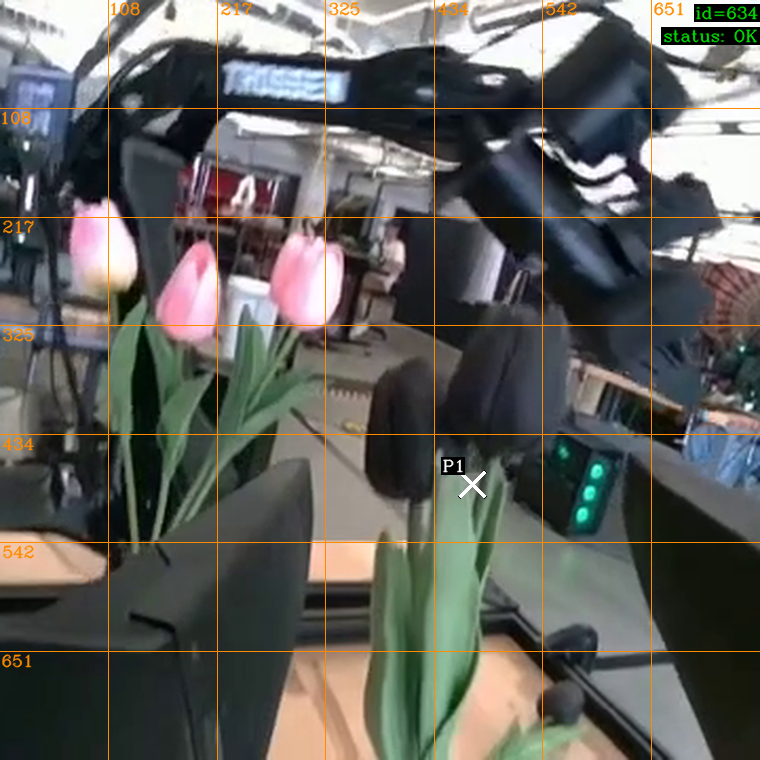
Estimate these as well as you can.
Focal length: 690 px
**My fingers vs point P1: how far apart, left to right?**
Right: 1.2 centimeters

